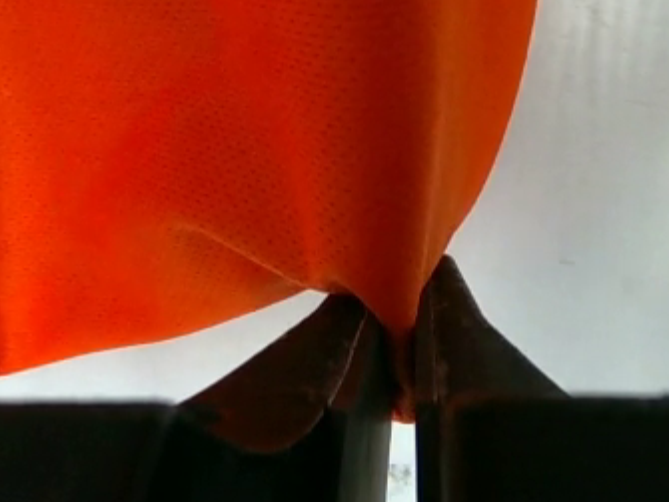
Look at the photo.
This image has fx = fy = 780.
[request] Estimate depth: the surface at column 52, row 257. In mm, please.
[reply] 179 mm.
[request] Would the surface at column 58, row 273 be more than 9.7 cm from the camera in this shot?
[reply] Yes.
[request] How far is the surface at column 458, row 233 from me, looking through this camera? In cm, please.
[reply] 18.5 cm.
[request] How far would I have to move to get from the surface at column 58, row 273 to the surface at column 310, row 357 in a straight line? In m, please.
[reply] 0.103 m.
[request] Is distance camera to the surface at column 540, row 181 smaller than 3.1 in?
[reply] No.
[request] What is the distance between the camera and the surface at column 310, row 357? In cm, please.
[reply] 9.6 cm.
